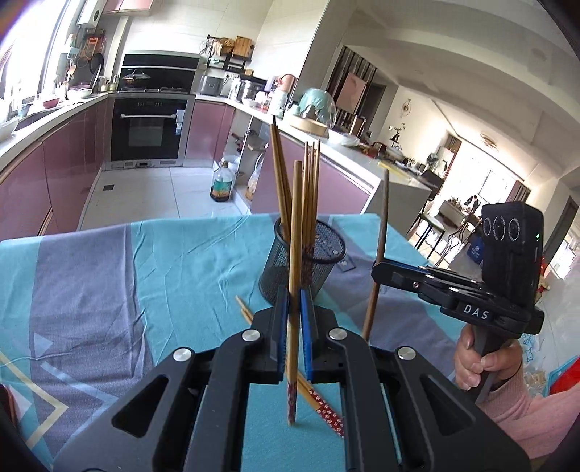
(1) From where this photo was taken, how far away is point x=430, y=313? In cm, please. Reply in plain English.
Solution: Point x=430, y=313 has a depth from the camera of 34.7 cm.
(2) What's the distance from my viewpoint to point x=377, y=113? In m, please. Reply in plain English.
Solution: Point x=377, y=113 appears at a camera distance of 3.676 m.
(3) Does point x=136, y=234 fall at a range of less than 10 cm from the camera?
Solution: No.
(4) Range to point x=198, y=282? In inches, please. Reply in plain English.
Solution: From the viewpoint of this photo, point x=198, y=282 is 10.1 in away.
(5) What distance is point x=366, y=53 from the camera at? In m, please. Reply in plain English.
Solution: Seen from the camera, point x=366, y=53 lies at a depth of 2.584 m.
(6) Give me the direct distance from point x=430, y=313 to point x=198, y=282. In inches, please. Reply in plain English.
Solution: Point x=430, y=313 and point x=198, y=282 sit about 15.7 in from each other.
